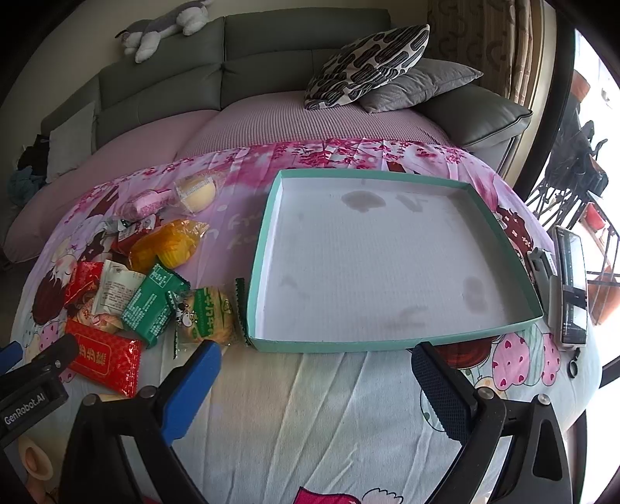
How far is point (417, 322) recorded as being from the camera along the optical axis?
202mm

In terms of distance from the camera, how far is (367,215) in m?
0.287

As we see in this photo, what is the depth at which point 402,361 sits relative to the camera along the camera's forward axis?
183 millimetres

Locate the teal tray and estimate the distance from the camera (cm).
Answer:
(267, 217), 25.2 cm

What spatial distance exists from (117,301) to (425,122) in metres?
0.768

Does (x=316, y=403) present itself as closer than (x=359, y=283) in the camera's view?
Yes

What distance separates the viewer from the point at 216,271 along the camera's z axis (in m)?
0.242

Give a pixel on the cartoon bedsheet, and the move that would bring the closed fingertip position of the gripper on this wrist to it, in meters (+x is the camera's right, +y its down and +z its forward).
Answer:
[310,407], offset (-0.004, 0.066, 0.033)

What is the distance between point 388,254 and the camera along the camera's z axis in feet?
0.817

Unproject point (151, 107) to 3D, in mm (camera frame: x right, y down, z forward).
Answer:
(-759, -771, 705)

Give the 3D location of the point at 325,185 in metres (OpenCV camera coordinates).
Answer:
(0.015, -0.122, 0.315)

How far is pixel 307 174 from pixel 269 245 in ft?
0.407

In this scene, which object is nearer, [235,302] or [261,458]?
[261,458]

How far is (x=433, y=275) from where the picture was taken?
231 millimetres

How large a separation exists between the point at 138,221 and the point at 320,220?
0.872ft

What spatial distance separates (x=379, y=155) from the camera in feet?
1.299

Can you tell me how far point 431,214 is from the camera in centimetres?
29.0

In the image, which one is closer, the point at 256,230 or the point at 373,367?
the point at 373,367

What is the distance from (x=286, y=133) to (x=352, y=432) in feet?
1.789
